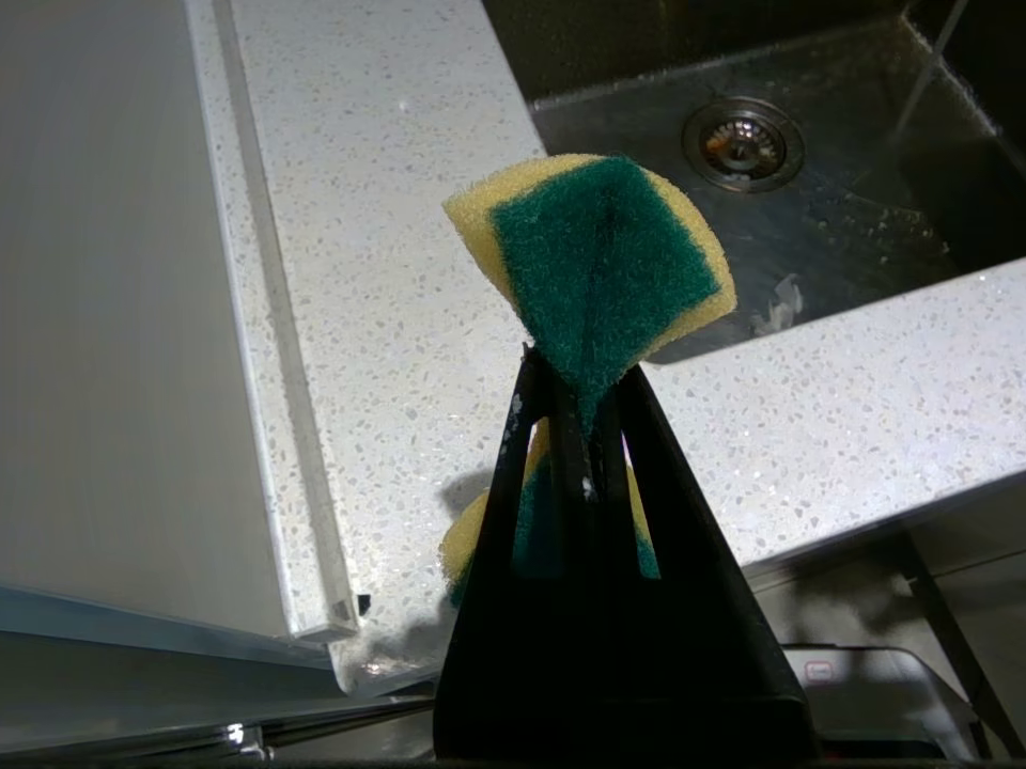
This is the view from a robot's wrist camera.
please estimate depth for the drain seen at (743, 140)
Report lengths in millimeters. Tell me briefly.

The distance from the camera to the drain seen at (743, 140) is 655 mm.

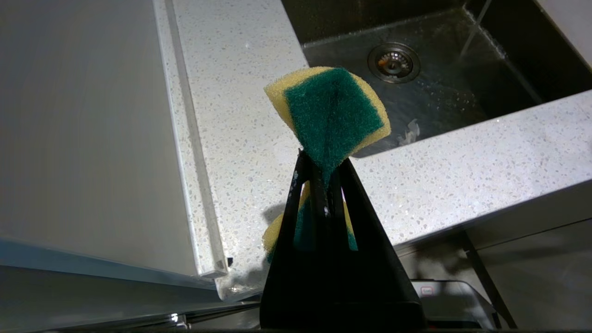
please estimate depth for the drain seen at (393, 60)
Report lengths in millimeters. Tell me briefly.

The distance from the camera to the drain seen at (393, 60) is 654 mm.

